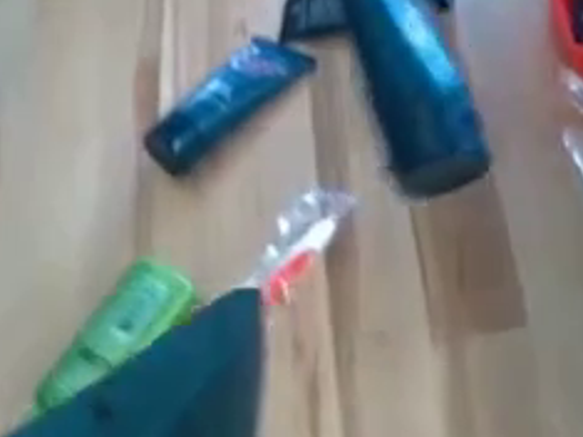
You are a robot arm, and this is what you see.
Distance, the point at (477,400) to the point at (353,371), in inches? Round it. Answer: They're about 2 in apart.
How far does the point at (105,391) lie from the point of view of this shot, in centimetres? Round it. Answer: The depth is 8 cm.
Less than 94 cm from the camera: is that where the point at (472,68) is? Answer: yep
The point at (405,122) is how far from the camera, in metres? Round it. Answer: 0.21 m, roughly.
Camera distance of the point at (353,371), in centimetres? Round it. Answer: The point at (353,371) sits about 36 cm away.
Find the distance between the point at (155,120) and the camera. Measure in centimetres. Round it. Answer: 46 cm.
